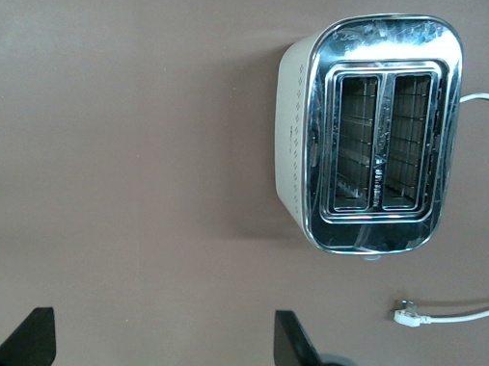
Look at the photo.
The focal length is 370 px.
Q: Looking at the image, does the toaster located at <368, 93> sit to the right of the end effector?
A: yes
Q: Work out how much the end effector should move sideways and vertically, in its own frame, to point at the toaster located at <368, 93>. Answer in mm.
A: right by 197mm; up by 126mm
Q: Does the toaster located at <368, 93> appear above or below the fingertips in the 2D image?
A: above
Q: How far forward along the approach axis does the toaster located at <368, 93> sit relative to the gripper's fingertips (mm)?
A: around 238mm
